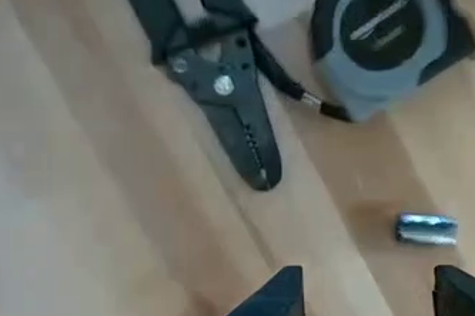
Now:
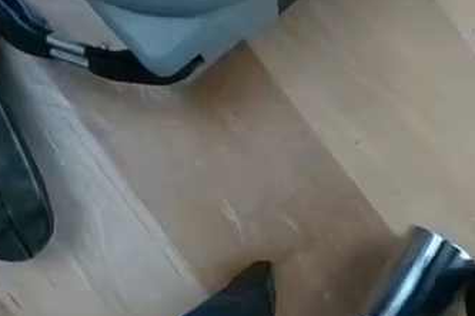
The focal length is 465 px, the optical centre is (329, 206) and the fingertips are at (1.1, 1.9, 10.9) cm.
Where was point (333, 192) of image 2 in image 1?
[411, 183]
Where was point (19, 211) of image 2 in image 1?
[268, 167]
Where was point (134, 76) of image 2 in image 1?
[335, 116]
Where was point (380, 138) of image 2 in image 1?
[439, 162]
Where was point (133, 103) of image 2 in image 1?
[323, 124]
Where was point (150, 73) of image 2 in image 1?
[348, 118]
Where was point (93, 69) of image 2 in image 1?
[320, 110]
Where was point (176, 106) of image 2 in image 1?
[344, 130]
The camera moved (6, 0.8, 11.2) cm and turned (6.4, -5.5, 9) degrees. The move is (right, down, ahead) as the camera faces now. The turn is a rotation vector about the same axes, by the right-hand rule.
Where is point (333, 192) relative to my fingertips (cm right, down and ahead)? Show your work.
In image 1: (411, 183)
Lens distortion: small
With the camera's turn undone = (411, 183) rotated by (-6.4, 5.5, -9) degrees = (457, 219)
Shift in x = 457 - 333 = 124 px
Pixels from centre = 457 - 329 = 128 px
Depth = (focal length × move right - pixels from centre × move ahead) / shift = (465 × 6 - 128 × 11.2) / 124 = (2790 - 1433.6) / 124 = 1356.4 / 124 = 10.9 cm
Right of the camera = (x - centre x) × depth / focal length = (333 - 329) × 10.9 / 465 = 0.1 cm
Down from the camera = (y - centre y) × depth / focal length = (192 - 206) × 10.9 / 465 = -0.3 cm
Offset = (right, down, depth) - fingertips = (0.1, -0.3, 10.9) - (1.1, 1.9, 10.9) = (-1.0, -2.2, 0.0) cm
Between the fingers? no
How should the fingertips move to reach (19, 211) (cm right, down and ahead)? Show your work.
In image 1: (268, 167)
Lens distortion: small
With the camera's turn undone = (268, 167) rotated by (-6.4, 5.5, -9) degrees = (312, 225)
Shift in x = 312 - 19 = 293 px
Pixels from centre = 312 - 329 = -17 px
Depth = (focal length × move right - pixels from centre × move ahead) / shift = (465 × 6 - (-17) × 11.2) / 293 = (2790 - (-190.4)) / 293 = 2980.4 / 293 = 10.2 cm
Right of the camera = (x - centre x) × depth / focal length = (19 - 329) × 10.2 / 465 = -6.8 cm
Down from the camera = (y - centre y) × depth / focal length = (211 - 206) × 10.2 / 465 = 0.1 cm
Offset = (right, down, depth) - fingertips = (-6.8, 0.1, 10.2) - (1.1, 1.9, 10.9) = (-7.9, -1.8, -0.7) cm
Between the fingers? no
